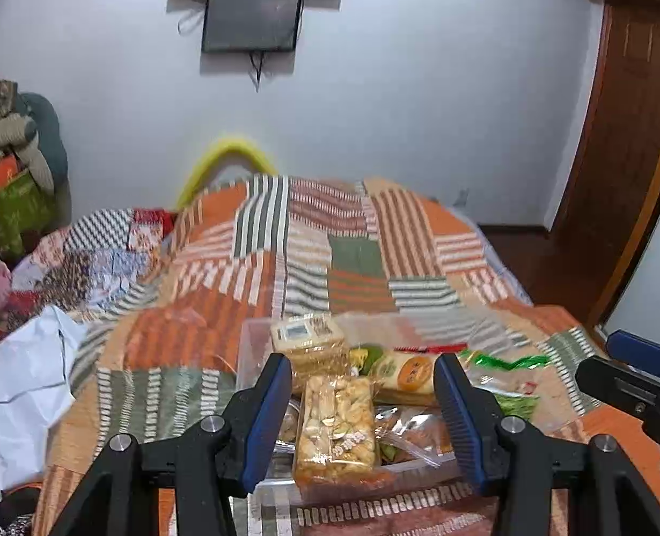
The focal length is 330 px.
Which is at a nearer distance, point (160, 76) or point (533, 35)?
point (160, 76)

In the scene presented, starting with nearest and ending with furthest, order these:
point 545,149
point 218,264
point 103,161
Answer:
point 218,264, point 103,161, point 545,149

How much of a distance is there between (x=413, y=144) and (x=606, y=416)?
1554 mm

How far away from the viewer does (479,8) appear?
3.813 ft

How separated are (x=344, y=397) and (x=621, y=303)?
1.44 metres

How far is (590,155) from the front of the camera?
5.046 feet

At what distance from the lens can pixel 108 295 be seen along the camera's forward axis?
0.73 m

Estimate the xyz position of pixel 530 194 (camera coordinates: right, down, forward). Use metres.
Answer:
(1.355, -0.518, 1.917)

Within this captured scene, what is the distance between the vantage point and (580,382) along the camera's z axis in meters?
0.11

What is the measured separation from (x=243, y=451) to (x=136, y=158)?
1609 mm

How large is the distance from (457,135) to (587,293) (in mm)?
1253

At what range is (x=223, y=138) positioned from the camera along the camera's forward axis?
1.36m

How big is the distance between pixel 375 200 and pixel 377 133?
0.90 m

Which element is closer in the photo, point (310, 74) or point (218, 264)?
point (218, 264)

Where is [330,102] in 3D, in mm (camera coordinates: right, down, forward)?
(-14, -757, 1376)

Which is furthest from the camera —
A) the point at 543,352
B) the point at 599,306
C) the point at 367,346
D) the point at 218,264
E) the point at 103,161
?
the point at 103,161

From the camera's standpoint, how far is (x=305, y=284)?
20.92 inches

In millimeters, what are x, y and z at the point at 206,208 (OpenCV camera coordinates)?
(-281, -133, 702)

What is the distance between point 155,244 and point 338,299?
615mm

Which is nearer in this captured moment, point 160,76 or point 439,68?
point 160,76

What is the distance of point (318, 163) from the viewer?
154.1cm

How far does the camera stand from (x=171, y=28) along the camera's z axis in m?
1.01

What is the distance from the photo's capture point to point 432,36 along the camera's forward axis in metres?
1.25
